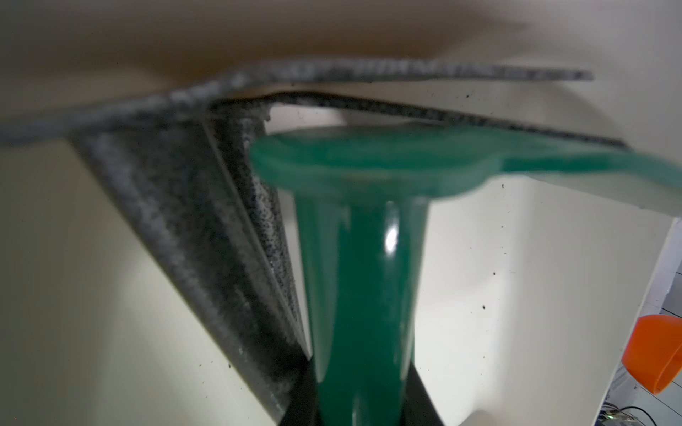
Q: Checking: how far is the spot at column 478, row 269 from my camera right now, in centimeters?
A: 18.0 cm
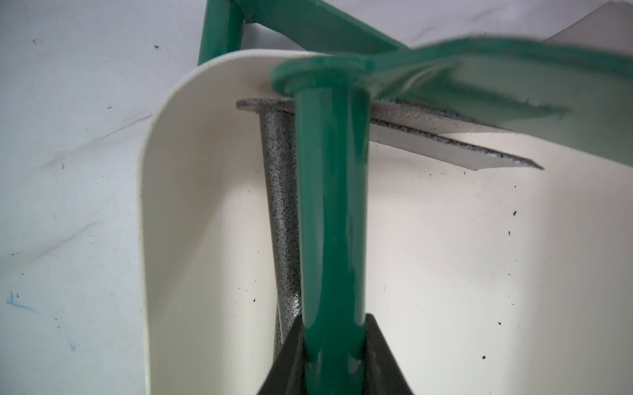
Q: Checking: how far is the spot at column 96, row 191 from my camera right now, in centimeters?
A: 15.7 cm
